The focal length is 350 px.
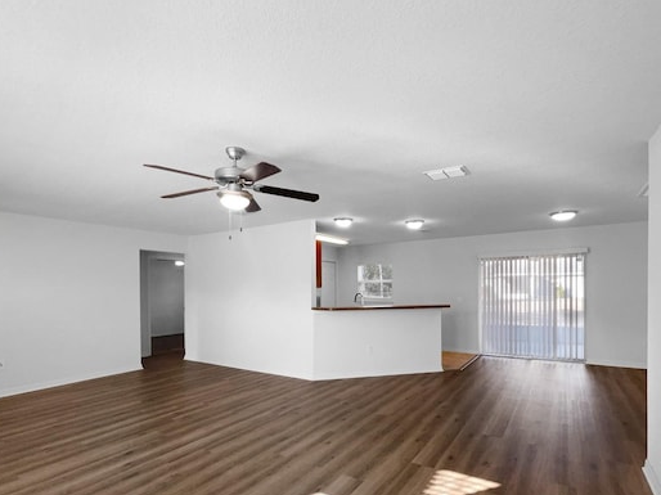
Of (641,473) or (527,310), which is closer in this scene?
(641,473)

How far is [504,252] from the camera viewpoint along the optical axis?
22.5 feet

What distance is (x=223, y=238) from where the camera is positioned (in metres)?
6.82

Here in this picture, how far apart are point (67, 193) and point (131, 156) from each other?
5.87 ft

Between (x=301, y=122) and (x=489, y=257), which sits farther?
(x=489, y=257)

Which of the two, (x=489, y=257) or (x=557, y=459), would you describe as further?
(x=489, y=257)

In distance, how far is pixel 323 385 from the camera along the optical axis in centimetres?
514

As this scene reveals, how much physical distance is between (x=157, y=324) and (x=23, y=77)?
9809 mm

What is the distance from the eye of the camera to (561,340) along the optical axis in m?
6.32

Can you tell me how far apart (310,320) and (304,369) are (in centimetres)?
79

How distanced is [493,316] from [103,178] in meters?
6.84

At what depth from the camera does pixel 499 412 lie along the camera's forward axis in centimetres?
387

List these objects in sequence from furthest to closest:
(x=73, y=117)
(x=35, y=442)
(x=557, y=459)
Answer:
(x=35, y=442) → (x=557, y=459) → (x=73, y=117)

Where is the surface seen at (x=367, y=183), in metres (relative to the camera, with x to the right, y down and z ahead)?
(0.39, -0.66, 3.66)

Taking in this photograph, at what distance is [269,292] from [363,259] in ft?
11.3

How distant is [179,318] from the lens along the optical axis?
11101 mm

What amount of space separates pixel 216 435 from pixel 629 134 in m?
4.29

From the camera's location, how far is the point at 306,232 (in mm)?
5629

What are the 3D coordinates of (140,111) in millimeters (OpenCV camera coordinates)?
(-1113, -804, 2188)

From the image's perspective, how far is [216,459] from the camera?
2992mm

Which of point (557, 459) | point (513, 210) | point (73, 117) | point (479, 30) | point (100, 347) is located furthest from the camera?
point (100, 347)

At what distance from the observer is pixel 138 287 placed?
6.59 metres

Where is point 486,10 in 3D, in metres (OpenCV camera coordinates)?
(0.59, -0.88, 1.31)
